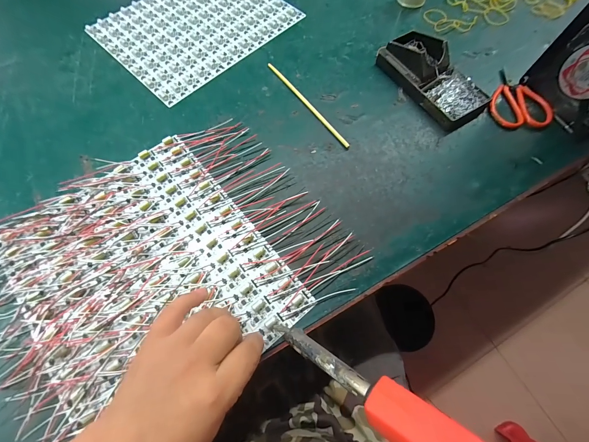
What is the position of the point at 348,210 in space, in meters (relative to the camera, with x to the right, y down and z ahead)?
(0.065, -0.012, 0.318)

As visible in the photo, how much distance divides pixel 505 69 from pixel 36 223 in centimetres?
68.3

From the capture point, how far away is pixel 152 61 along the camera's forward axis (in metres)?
0.42

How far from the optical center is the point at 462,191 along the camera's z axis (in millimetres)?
334

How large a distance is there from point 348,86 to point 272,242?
0.891 ft

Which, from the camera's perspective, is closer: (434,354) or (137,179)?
(137,179)

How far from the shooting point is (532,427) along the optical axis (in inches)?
36.17

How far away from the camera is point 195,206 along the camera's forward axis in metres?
0.32

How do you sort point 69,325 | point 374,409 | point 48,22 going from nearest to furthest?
point 374,409 → point 69,325 → point 48,22

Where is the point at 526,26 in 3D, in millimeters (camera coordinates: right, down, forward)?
(404, -339, 457)

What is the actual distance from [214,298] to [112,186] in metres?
0.20

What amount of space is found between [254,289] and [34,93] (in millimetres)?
456

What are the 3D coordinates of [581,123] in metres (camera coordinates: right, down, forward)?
(0.385, -0.130, 0.351)

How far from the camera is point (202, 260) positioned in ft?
0.97

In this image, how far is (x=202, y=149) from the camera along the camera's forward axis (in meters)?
0.35

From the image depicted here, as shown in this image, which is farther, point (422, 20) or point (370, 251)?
point (422, 20)

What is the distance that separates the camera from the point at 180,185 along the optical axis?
13.07 inches

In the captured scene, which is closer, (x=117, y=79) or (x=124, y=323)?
(x=124, y=323)

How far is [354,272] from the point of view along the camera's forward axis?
293mm

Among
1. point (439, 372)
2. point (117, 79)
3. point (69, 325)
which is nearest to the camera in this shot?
point (69, 325)

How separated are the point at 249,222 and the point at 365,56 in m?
0.34

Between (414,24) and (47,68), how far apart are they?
61.4 centimetres

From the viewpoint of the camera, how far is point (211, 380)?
6.94 inches
